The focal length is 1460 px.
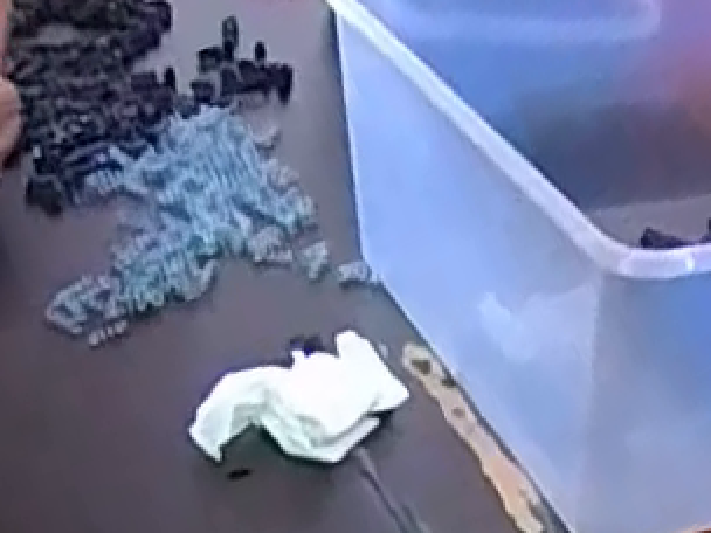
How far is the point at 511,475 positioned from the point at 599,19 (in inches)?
11.29

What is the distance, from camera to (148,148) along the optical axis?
77.5 centimetres

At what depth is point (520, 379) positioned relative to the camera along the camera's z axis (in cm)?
60.4

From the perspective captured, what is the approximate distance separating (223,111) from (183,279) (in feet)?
0.557

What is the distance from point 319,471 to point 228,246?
0.551ft

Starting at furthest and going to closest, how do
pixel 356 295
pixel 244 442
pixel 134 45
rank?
pixel 134 45
pixel 356 295
pixel 244 442

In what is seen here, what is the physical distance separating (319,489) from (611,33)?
0.318 m

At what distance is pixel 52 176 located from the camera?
769 millimetres

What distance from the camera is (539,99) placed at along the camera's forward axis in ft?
2.620

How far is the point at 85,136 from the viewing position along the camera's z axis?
789mm

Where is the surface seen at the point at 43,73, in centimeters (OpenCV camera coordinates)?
(-18.3, -11.4, 87.3)

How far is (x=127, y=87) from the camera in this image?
0.817m

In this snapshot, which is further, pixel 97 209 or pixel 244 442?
pixel 97 209

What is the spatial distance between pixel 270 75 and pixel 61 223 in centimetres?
19.9

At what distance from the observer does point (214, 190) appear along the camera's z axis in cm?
76.1

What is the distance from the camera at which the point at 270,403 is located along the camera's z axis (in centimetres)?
59.0

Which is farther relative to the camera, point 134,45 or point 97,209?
point 134,45

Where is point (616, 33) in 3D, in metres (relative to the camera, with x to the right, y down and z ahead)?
(0.139, -0.124, 0.768)

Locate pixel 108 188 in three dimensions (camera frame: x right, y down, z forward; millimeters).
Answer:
(-127, -41, 766)

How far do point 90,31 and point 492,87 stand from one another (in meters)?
0.264

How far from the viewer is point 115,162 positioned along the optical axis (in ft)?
2.541

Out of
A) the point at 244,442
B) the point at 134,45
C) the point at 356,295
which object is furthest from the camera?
the point at 134,45
